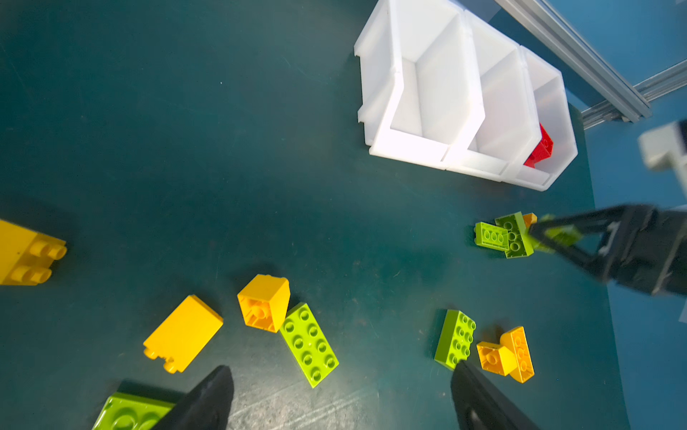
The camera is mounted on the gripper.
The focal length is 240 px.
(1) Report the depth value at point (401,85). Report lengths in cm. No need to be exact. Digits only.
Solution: 24
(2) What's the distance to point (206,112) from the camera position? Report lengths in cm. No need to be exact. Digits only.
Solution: 23
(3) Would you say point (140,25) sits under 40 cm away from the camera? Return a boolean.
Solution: true
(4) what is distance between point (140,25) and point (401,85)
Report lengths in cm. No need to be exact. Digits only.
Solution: 24
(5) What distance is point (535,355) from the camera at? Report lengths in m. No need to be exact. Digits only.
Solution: 0.38
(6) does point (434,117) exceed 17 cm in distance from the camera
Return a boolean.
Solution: true
